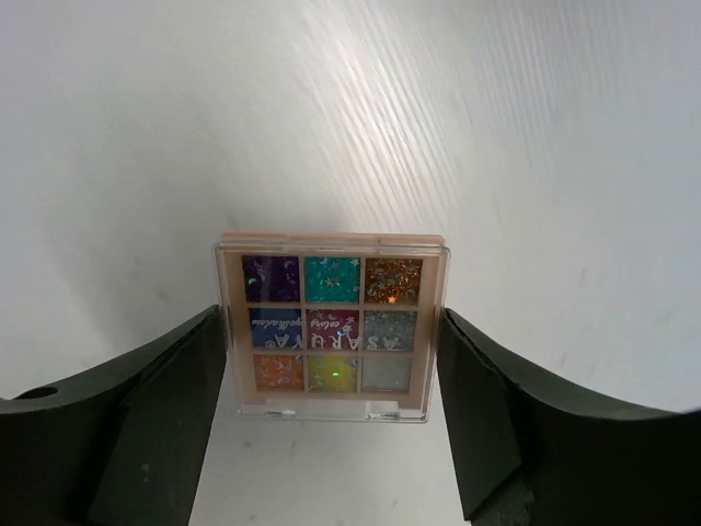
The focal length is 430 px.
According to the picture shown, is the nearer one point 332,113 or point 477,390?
point 477,390

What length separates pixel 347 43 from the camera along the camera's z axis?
200 mm

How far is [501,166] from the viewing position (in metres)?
0.223

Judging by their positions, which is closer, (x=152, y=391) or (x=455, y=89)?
(x=152, y=391)

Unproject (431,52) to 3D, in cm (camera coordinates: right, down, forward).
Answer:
(3.9, -10.5, 20.6)

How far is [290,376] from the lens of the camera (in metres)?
0.148

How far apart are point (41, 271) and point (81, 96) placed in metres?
0.086

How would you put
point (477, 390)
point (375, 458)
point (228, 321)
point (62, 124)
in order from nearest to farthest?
1. point (477, 390)
2. point (228, 321)
3. point (62, 124)
4. point (375, 458)

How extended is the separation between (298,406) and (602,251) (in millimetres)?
194

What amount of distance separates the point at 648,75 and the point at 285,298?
224 mm

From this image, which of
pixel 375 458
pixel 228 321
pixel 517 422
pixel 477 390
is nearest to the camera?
pixel 517 422

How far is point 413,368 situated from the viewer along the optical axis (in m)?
0.149

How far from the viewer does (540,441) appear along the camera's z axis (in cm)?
6.8

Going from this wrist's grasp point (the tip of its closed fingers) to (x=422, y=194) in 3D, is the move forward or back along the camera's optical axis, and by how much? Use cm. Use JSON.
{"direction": "forward", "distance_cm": 7.3}

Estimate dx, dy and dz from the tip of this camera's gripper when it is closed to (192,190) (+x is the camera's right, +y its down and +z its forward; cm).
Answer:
(-7.1, -5.5, 5.8)

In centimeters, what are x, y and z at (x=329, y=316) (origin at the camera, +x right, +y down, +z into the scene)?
(-0.7, 1.5, 14.0)

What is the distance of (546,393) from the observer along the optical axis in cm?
7.7

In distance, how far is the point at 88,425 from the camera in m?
0.068

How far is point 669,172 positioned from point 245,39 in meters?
0.234

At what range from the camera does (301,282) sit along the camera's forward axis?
0.134m

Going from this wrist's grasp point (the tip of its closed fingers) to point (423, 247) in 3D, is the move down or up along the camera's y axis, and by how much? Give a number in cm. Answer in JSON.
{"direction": "up", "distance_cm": 2.4}

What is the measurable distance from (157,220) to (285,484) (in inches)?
6.63

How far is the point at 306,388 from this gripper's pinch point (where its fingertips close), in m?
0.027

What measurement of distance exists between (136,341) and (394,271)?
158mm

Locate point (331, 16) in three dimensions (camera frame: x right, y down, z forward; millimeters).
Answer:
(-9, -117, 197)

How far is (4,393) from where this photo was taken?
0.723 feet

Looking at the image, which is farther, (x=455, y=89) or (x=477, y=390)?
(x=455, y=89)
